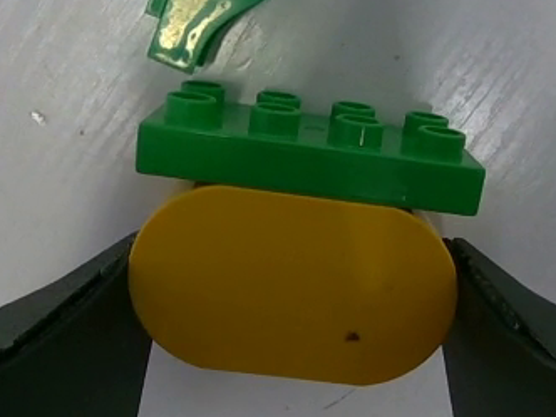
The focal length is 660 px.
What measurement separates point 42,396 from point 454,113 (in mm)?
101

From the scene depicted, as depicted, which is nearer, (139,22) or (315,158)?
(315,158)

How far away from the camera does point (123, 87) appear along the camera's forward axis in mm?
146

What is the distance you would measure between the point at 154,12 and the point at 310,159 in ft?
0.143

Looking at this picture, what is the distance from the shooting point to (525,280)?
15.7 cm

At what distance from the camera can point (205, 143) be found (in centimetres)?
11.8

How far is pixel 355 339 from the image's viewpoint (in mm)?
124

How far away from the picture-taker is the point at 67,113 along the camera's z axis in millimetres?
148

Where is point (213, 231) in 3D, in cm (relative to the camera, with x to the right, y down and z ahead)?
(-1.1, 0.4, 11.9)

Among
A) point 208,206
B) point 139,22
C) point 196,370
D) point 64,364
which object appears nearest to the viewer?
point 64,364

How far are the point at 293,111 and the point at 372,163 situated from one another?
1.8 cm

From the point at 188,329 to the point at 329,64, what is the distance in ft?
0.208

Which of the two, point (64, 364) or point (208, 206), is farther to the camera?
point (208, 206)

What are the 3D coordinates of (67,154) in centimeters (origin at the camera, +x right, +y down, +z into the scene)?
(-4.7, -1.2, 15.1)

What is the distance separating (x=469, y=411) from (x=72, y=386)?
0.068m

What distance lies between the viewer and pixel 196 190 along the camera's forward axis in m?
0.118

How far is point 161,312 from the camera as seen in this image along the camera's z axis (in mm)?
124

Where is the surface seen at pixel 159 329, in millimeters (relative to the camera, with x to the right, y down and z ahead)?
(-22, 22, 125)

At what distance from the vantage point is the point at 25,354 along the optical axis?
0.283ft

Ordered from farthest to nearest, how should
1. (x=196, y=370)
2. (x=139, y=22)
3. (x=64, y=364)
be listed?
1. (x=196, y=370)
2. (x=139, y=22)
3. (x=64, y=364)

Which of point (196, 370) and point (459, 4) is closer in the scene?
point (459, 4)

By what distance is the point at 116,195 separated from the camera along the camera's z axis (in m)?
0.154

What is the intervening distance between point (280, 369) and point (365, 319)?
19 millimetres
